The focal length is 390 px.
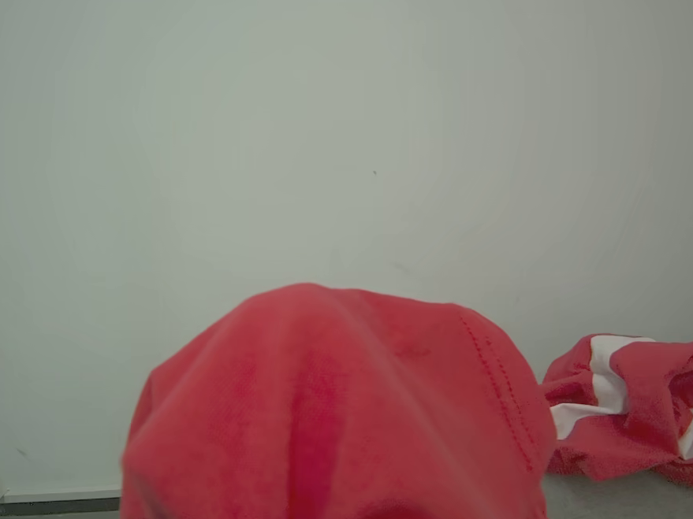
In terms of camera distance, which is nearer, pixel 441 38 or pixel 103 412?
pixel 441 38

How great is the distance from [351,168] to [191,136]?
25.3cm

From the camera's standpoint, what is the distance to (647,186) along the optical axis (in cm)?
58.8

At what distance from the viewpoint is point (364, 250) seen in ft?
2.051

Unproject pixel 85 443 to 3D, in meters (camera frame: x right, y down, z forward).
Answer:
(-0.562, 0.397, 0.740)

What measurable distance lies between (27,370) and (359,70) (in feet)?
2.770

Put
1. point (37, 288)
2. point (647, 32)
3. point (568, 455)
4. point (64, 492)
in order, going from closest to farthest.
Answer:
point (568, 455)
point (647, 32)
point (37, 288)
point (64, 492)

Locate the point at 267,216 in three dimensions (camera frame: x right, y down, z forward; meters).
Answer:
(-0.129, -0.068, 0.615)

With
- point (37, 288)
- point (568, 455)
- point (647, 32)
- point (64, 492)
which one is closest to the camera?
point (568, 455)

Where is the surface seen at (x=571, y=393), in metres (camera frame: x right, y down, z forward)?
(0.195, 0.117, 0.343)

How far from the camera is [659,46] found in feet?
1.776

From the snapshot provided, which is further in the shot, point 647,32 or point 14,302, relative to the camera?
point 14,302

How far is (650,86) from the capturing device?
555 millimetres

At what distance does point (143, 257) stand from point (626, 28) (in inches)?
30.89

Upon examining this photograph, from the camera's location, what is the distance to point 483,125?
574 mm

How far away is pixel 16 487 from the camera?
0.778m

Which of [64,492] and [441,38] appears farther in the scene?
[64,492]

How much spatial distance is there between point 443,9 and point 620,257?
0.444 metres

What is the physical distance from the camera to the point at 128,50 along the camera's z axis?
556 mm

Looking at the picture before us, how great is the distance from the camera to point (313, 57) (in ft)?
1.826

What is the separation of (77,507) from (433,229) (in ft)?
3.224

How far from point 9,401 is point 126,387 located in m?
0.290

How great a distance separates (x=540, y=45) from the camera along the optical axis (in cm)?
54.7
